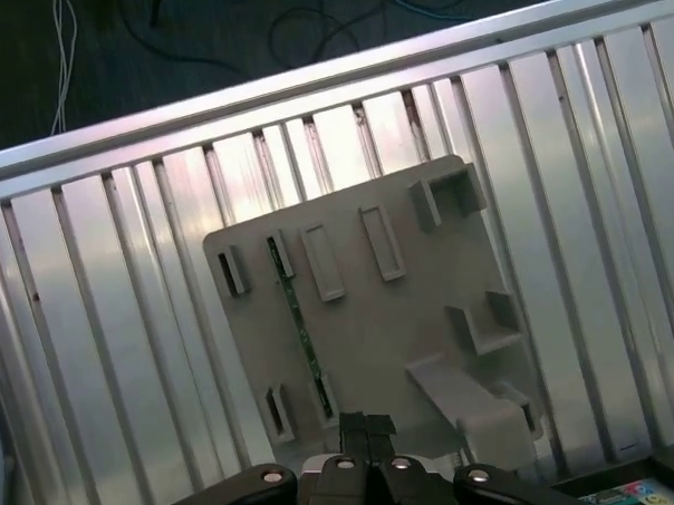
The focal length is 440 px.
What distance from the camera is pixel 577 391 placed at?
1.130 feet

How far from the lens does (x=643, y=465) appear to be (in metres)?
0.33

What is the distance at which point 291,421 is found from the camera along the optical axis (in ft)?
1.05

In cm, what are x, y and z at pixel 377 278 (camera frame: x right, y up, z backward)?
(3.0, -1.9, -33.2)

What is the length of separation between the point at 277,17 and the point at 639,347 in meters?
1.15

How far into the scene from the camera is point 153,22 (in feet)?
3.81

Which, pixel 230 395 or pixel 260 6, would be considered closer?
pixel 230 395

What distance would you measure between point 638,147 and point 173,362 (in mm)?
400

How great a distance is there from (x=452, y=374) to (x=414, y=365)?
0.05 m

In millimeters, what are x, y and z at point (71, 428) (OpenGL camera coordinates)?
(-203, -135, -331)

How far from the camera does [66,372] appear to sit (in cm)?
33.1

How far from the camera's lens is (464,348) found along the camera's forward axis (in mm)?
329

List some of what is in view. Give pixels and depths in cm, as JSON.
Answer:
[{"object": "grey slotted tray", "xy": [407, 320], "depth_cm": 33.3}, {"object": "thin green ram stick", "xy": [299, 320], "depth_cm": 32.4}]

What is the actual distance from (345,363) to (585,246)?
8.23 inches

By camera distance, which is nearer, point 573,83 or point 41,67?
point 573,83

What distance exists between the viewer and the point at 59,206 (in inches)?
13.27

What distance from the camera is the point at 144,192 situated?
0.34 m

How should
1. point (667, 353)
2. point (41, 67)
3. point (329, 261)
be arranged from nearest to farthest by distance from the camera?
point (329, 261)
point (667, 353)
point (41, 67)
